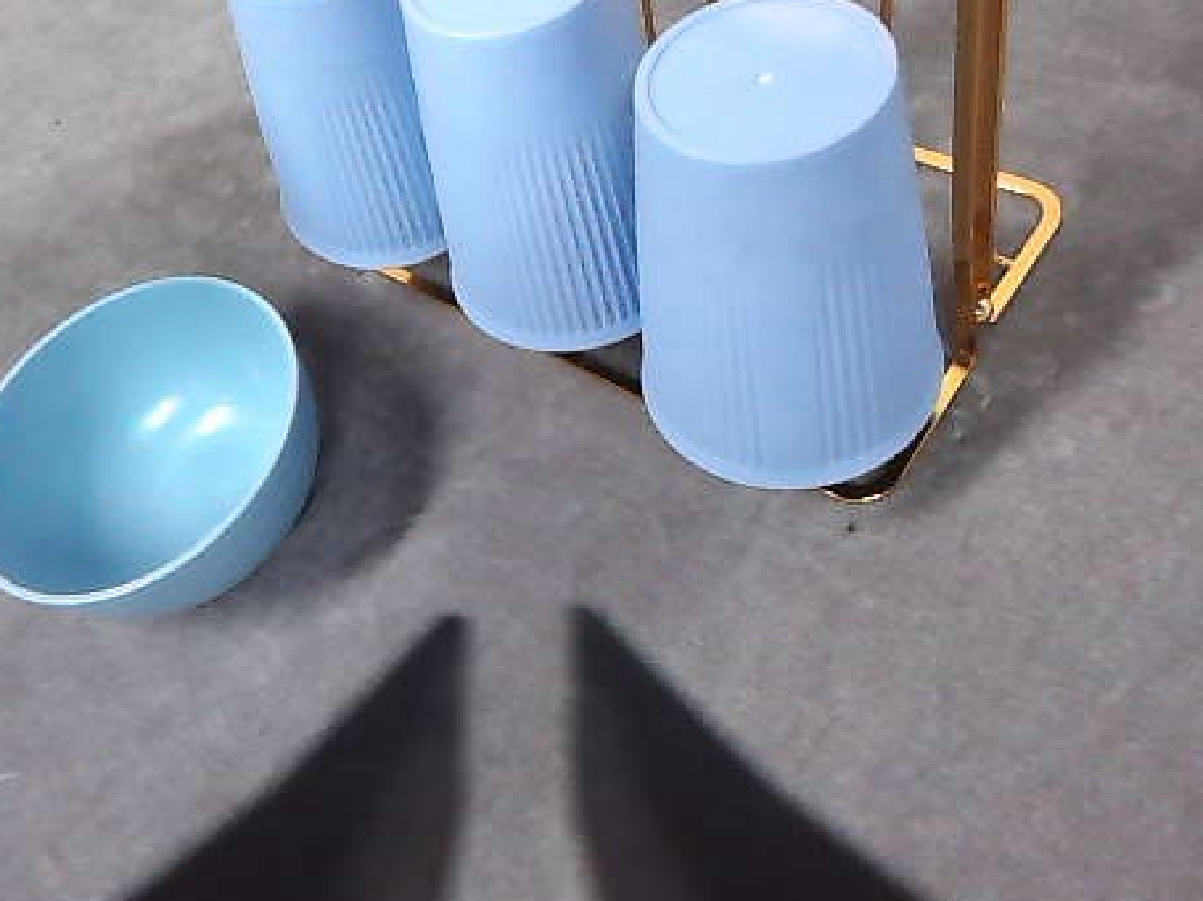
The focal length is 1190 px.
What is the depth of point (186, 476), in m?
0.426
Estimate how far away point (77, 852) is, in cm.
36.6
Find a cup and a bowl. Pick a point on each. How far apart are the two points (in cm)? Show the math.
Cup: at (794, 350), depth ≈ 27.9 cm
Bowl: at (136, 468), depth ≈ 42.9 cm
Difference across the image ≈ 20.5 cm
Depth difference = 42.9 - 27.9 = 15.0 cm
Distance = √(difference across the image² + depth difference²) = √(20.5² + 15.0²) = 25.4 cm
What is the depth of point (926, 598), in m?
0.330
